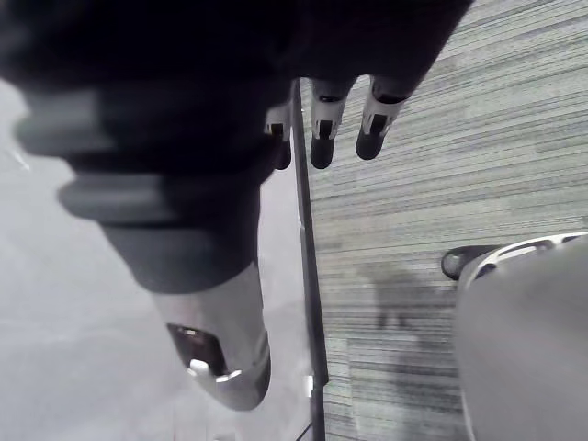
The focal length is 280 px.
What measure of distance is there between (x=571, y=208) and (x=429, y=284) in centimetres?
26.4

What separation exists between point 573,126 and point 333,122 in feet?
1.981

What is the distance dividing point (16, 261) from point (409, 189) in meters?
0.605

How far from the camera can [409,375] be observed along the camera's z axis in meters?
0.548

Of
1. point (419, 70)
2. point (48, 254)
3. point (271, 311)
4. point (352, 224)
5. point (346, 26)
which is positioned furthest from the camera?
point (352, 224)

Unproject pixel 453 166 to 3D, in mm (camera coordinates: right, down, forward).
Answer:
(335, -126, 554)

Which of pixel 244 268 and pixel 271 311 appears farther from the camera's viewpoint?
pixel 271 311

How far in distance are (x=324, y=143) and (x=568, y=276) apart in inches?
6.16

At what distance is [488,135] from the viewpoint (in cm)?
53.3

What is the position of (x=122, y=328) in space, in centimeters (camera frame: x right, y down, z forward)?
(-15.0, 9.1, 25.6)

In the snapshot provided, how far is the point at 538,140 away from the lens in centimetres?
49.7

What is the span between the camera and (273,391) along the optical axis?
0.454 metres

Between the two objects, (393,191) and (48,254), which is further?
(393,191)

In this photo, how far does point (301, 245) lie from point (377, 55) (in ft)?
1.933

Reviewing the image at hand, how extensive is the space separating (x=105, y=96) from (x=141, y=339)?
0.941 ft

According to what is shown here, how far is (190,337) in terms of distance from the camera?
0.064 metres

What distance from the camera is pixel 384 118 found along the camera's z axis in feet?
0.416

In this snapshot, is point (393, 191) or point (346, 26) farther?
point (393, 191)

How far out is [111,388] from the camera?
239 millimetres

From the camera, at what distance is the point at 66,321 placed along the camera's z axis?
8.60 inches

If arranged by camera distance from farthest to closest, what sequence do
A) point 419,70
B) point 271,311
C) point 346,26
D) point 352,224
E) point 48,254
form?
point 352,224, point 271,311, point 48,254, point 419,70, point 346,26

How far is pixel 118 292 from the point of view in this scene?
25.8 cm

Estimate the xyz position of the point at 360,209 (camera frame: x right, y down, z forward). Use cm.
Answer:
(16.9, -4.5, 62.3)
